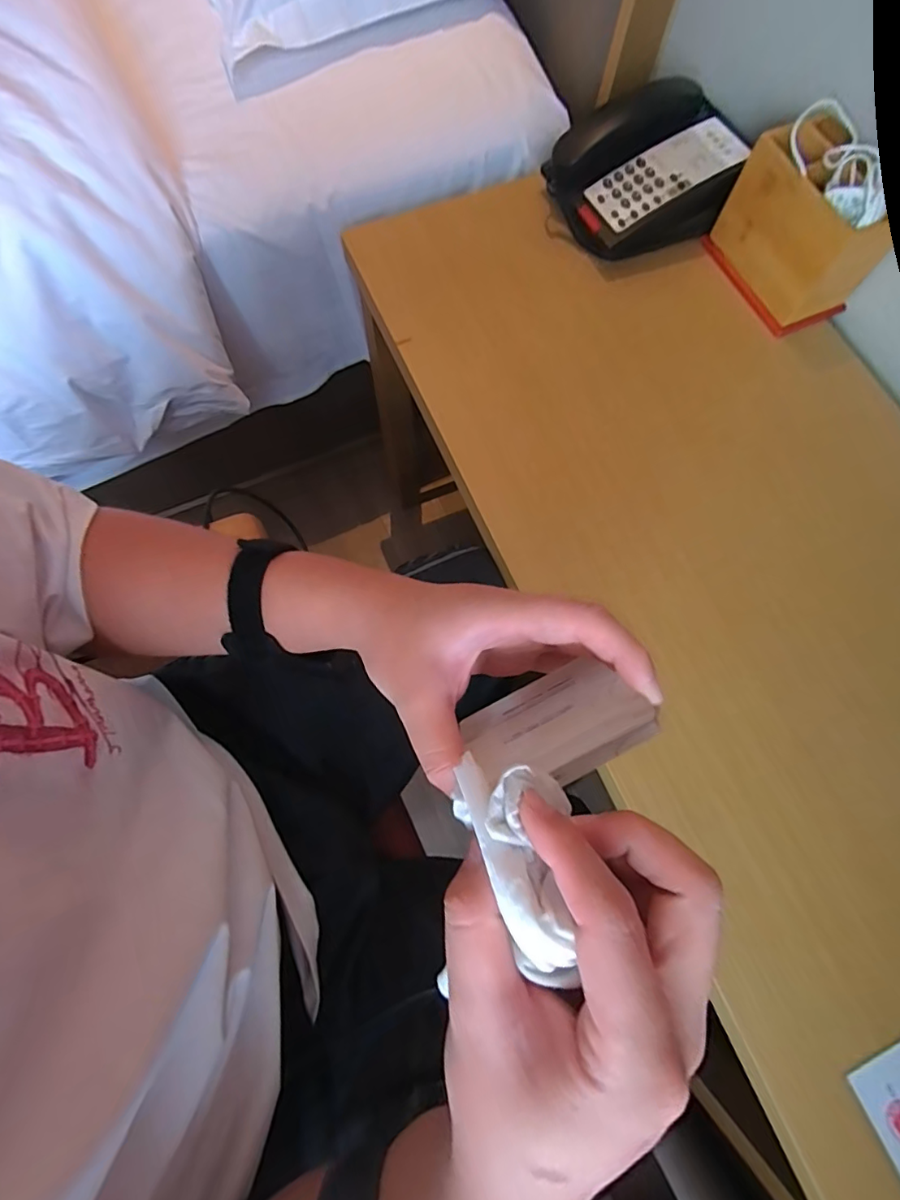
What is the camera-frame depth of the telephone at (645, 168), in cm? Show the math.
Opposite edges: (568, 229), (737, 132)
True size parallel to the image plane ~ 23.2 cm
Apparent size = sqrt((737 - 568)**2 + (229 - 132)**2) = 195 px
Focal length ~ 510 px
Distance = focal length * true size / apparent size = 510 * 23.2 / 195 = 60.7 cm
